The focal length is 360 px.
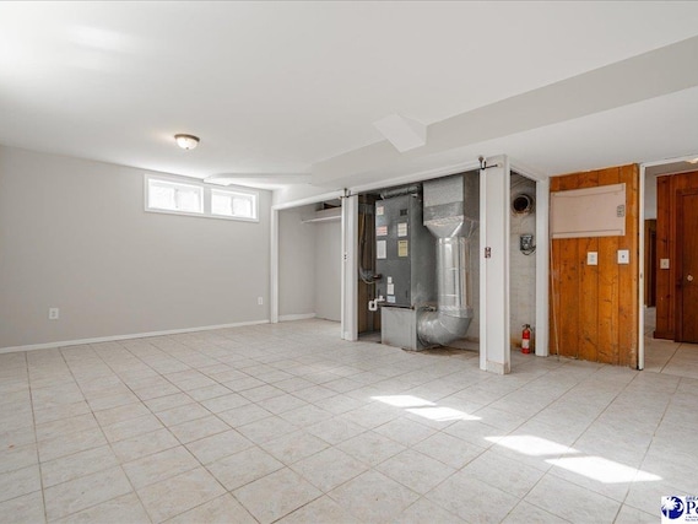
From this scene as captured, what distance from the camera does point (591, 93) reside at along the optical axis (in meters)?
2.67

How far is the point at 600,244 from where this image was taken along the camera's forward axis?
4175 millimetres

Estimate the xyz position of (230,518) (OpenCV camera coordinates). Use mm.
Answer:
(-524, 1130, 1580)

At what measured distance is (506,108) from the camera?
315cm

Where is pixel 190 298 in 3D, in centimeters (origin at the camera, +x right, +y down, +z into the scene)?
(-267, 62, 606)

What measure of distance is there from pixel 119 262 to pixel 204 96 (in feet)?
11.1

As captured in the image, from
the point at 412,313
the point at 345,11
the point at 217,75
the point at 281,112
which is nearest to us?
the point at 345,11

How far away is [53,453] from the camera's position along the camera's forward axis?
7.04 ft

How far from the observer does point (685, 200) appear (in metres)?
5.20

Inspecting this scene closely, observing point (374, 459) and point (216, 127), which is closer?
point (374, 459)

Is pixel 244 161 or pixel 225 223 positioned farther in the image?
pixel 225 223

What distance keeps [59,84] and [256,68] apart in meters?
1.74

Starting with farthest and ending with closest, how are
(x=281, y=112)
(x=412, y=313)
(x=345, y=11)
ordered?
(x=412, y=313), (x=281, y=112), (x=345, y=11)

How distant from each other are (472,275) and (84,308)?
5.49m

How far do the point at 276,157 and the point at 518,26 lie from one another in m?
3.50

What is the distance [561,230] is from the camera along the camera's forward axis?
4469mm

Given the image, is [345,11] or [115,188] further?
[115,188]

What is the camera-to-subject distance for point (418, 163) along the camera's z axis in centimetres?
412

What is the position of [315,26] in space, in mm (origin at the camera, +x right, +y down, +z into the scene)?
(-203, -1454, 2210)

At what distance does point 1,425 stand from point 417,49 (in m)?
3.88

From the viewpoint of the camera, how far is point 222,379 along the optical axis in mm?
3521

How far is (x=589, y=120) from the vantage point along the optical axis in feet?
9.20

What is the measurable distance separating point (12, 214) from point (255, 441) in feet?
15.3
